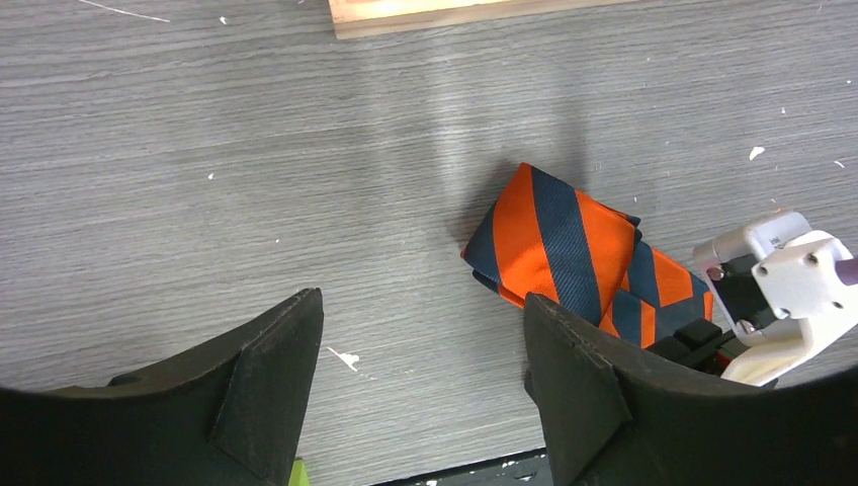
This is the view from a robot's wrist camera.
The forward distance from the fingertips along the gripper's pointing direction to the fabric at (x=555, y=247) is 1.8 inches.
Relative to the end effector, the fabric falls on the right.
